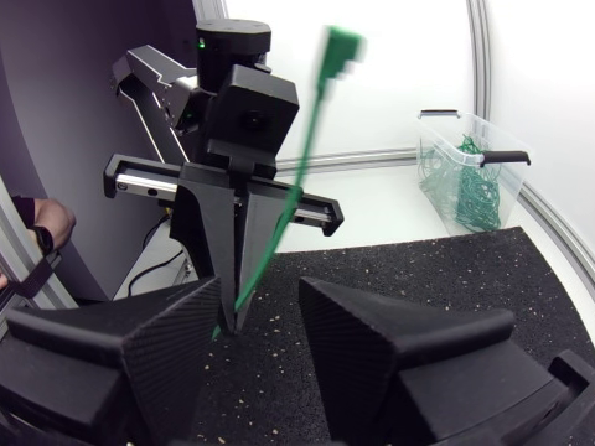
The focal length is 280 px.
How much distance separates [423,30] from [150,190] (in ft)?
2.592

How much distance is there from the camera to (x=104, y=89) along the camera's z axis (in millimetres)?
1333

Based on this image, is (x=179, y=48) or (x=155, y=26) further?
(x=179, y=48)

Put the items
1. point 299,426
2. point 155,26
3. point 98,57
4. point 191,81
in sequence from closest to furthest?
point 191,81
point 299,426
point 98,57
point 155,26

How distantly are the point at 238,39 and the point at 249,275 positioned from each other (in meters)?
0.153

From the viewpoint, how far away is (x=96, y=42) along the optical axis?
1.169 m

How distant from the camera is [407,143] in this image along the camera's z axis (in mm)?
771

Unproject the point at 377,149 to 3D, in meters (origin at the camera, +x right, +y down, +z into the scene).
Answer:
(0.238, -0.212, 0.786)

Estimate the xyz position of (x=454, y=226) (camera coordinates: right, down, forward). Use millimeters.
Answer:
(299, 9, 477)

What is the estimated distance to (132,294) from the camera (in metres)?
0.458

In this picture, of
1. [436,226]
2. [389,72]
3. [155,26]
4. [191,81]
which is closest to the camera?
[191,81]

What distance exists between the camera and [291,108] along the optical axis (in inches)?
5.97

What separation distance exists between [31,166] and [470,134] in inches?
66.09

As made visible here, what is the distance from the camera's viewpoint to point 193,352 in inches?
3.70

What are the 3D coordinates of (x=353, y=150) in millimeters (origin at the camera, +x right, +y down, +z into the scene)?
(167, -209, 793)

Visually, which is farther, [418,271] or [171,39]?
[171,39]

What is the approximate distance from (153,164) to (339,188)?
1.898 feet

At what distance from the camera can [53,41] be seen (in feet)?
2.688

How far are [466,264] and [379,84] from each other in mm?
522

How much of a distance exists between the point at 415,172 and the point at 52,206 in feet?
3.267

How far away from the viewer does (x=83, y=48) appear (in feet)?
3.515

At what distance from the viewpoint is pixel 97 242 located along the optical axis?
1.299 m

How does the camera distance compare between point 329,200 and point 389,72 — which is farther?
point 389,72
